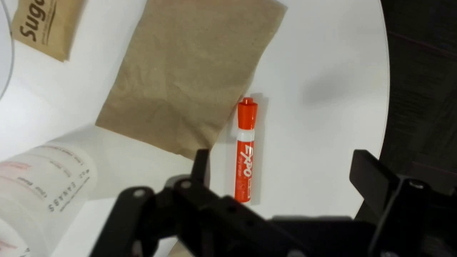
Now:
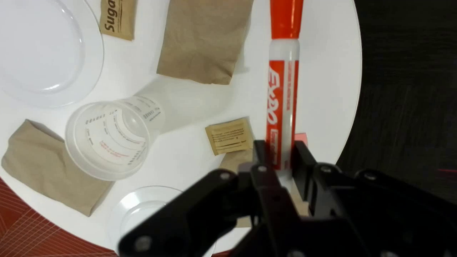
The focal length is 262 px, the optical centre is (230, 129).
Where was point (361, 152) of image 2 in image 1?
hidden
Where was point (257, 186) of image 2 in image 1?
on the gripper
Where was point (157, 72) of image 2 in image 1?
[97, 123]
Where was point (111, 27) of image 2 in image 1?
[31, 33]
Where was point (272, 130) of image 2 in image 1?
moved
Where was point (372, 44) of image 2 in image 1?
hidden
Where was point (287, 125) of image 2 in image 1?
moved
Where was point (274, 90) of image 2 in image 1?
moved
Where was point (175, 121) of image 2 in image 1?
[113, 187]
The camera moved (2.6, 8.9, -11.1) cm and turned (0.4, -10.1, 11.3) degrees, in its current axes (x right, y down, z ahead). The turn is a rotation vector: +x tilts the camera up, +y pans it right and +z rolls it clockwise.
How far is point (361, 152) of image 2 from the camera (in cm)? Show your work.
Same point in image 1: hidden, so can't triangulate
Depth ≈ 120.0 cm
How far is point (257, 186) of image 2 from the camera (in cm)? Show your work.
Same point in image 1: it moves with the camera, so can't triangulate
Depth ≈ 10.7 cm
